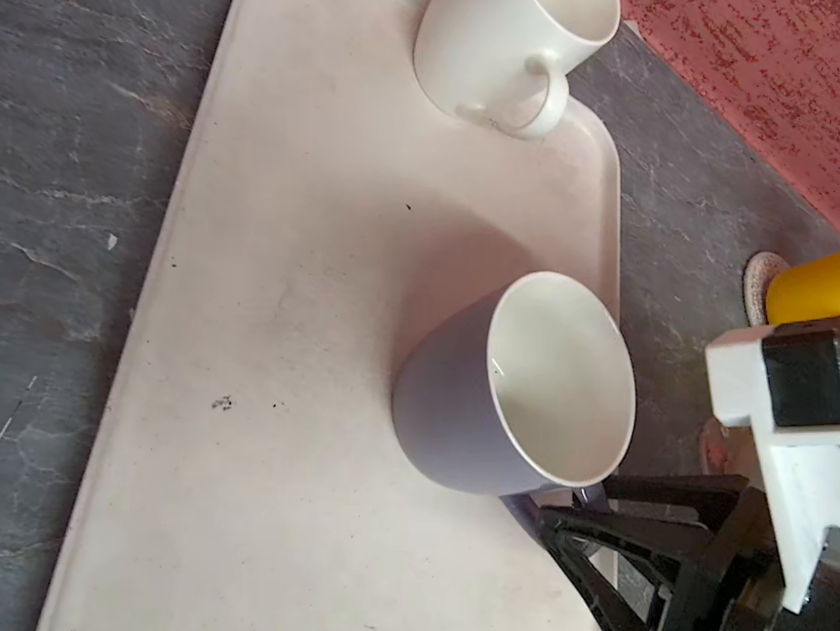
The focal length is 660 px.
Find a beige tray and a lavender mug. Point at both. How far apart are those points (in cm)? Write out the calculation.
Beige tray: pixel (277, 597), depth ≈ 26.9 cm
Lavender mug: pixel (447, 416), depth ≈ 29.1 cm
Gap in the image plane ≈ 9.5 cm
Depth gap = 29.1 − 26.9 = 2.2 cm
Straight-line distance = √(gap in the image plane² + depth gap²) = √(9.5² + 2.2²) = 9.8 cm
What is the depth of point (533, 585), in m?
0.350
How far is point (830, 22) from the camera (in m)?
0.560
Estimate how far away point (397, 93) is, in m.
0.378
